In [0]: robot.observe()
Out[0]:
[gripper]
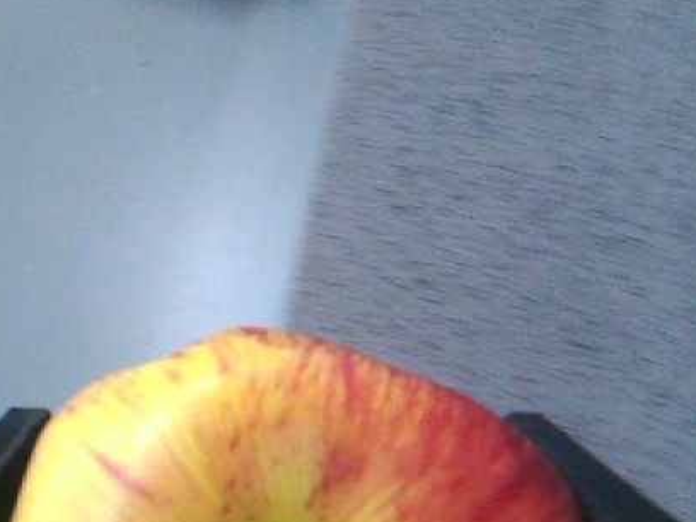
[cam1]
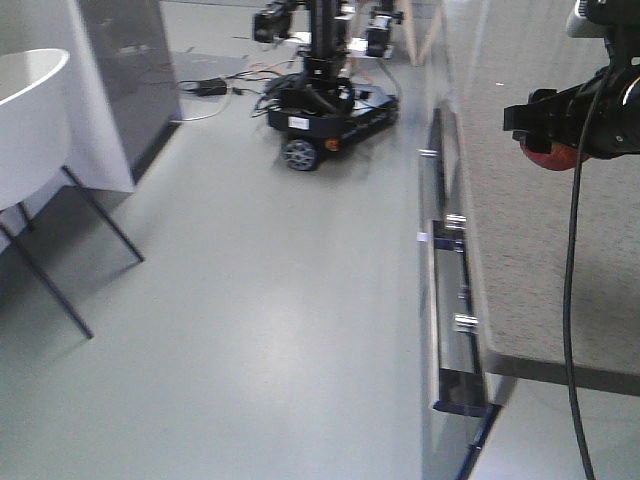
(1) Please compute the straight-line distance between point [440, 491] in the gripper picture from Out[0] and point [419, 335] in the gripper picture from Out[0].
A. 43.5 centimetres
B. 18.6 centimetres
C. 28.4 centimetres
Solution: C
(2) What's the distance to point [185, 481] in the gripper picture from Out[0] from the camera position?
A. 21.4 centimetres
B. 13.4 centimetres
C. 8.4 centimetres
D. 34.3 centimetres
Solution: C
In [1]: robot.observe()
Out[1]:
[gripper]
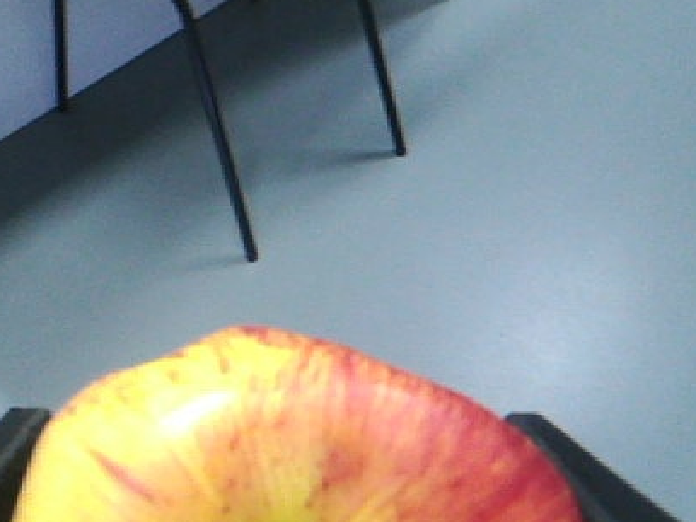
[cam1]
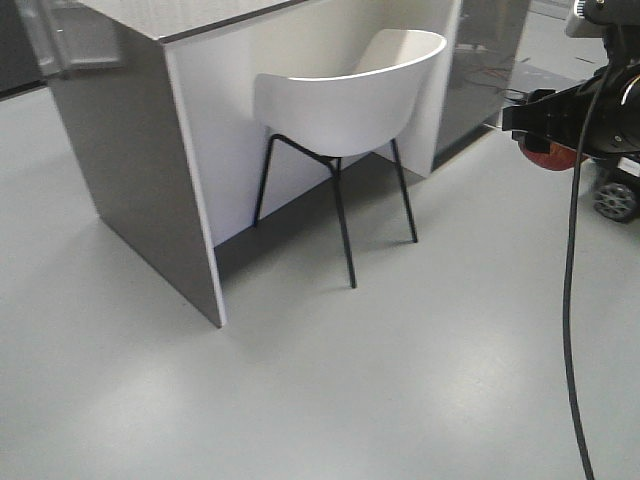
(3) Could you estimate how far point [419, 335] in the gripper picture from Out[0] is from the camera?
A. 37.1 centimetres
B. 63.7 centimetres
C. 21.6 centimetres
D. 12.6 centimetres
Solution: A
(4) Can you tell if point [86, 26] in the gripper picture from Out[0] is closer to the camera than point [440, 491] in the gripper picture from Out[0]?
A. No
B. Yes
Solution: A
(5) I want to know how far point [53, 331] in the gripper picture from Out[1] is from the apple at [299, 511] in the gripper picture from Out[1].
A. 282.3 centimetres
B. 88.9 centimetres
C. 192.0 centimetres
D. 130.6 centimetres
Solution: D
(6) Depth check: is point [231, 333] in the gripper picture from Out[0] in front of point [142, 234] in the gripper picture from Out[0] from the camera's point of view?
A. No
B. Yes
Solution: B
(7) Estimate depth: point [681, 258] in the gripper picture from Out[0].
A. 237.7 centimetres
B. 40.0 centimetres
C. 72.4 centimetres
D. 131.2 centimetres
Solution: B
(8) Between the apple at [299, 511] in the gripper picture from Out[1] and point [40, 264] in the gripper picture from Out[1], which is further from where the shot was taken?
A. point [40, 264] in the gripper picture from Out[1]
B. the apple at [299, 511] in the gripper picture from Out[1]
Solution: A
